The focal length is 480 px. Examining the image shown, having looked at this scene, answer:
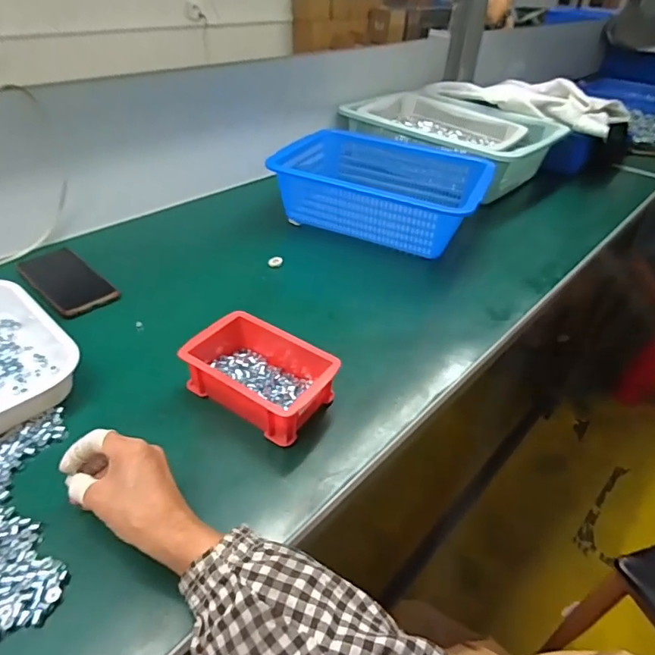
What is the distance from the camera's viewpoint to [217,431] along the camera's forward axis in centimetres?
49.0

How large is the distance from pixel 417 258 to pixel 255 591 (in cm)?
61.7

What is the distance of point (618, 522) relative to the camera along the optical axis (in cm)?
142.4

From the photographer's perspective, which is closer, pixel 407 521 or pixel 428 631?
pixel 428 631

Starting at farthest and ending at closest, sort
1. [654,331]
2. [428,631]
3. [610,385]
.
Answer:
[610,385], [654,331], [428,631]

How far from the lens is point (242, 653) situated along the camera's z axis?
0.296 m

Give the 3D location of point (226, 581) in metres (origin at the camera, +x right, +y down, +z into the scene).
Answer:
(-0.068, 0.171, 0.320)

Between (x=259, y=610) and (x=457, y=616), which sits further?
(x=457, y=616)

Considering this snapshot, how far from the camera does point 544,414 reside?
159.9 cm

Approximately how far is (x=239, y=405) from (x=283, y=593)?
21.4 centimetres

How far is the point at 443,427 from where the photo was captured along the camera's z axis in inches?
52.53

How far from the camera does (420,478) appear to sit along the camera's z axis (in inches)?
51.63

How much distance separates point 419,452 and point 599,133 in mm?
885

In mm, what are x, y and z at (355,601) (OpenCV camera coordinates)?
(19, 186, 323)

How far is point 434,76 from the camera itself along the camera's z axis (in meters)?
1.331

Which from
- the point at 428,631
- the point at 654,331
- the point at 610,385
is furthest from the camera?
the point at 610,385

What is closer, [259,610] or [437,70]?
[259,610]

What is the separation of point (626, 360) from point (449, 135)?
131.4 cm

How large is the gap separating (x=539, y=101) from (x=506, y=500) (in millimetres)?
1057

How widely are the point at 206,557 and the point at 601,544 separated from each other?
146.9 cm

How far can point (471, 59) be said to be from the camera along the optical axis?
4.651ft

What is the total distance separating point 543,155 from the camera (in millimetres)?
1097

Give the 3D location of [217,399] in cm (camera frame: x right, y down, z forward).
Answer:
(-11.8, 7.8, 51.2)
